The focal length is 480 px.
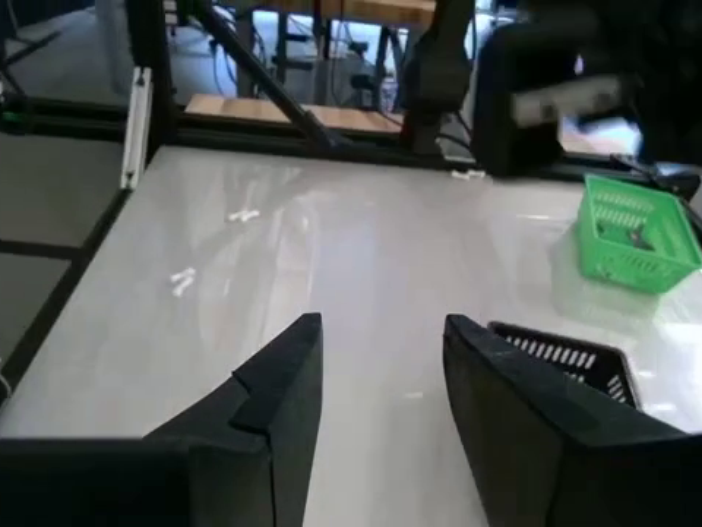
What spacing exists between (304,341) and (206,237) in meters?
0.448

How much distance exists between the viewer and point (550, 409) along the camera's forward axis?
66 mm

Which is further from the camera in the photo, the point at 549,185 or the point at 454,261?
the point at 549,185

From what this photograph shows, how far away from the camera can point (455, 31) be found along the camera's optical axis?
0.550 m

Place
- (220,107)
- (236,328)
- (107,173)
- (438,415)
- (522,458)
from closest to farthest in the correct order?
(522,458) → (438,415) → (236,328) → (107,173) → (220,107)

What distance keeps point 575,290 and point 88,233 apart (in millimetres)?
527

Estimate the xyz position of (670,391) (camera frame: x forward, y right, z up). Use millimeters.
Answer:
(427, 289, -115)

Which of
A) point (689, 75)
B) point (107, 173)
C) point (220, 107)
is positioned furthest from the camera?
point (220, 107)

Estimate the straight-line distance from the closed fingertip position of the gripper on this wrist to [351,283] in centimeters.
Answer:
37.5

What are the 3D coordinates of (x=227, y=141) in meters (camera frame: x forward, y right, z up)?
(0.653, -0.170, 0.169)

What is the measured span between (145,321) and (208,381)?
8.8cm

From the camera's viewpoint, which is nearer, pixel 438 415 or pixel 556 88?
pixel 556 88

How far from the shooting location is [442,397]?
394 millimetres

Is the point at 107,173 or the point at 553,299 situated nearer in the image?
the point at 553,299

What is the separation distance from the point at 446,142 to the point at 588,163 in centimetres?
23.5

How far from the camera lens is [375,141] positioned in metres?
0.702

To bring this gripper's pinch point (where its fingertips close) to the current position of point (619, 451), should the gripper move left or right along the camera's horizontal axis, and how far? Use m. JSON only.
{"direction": "right", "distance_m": 0.019}

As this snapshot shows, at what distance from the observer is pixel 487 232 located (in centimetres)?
58.2

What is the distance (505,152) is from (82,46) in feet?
11.437

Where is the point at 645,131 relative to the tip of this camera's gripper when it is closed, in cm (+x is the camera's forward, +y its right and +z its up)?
(6.7, 10.0, 6.7)

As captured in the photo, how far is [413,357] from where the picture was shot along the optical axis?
42.1cm

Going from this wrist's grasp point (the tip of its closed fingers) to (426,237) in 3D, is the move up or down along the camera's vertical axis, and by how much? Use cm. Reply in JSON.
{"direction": "up", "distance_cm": 4.8}

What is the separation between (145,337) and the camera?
1.320 feet

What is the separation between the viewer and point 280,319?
43.6 cm

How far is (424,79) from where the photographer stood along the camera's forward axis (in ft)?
1.913

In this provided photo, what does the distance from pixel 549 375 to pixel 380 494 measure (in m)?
0.288

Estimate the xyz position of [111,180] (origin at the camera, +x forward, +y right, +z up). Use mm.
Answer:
(576, -292, 101)
